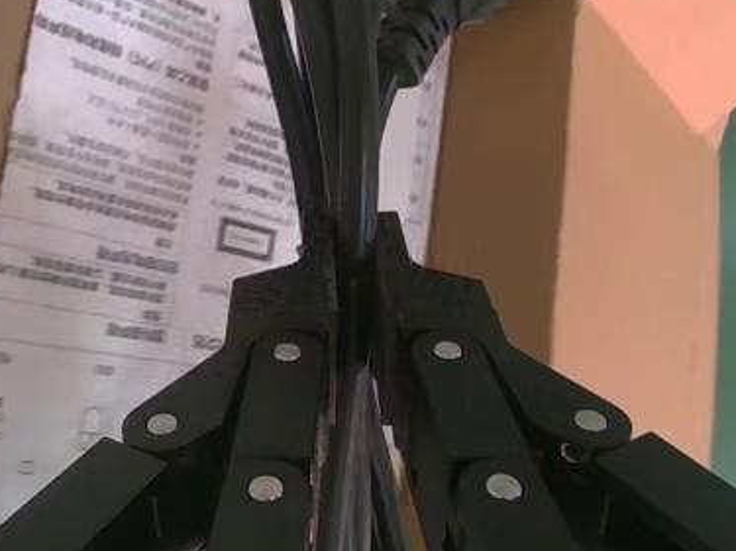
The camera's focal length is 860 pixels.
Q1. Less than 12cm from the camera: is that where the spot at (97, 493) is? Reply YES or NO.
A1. YES

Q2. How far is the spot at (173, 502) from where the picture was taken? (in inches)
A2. 3.8in

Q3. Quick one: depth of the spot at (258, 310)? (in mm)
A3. 122mm

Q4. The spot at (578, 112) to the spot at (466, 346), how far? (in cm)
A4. 17.4cm

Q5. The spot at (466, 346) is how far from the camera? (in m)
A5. 0.113m

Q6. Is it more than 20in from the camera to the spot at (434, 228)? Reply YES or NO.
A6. NO

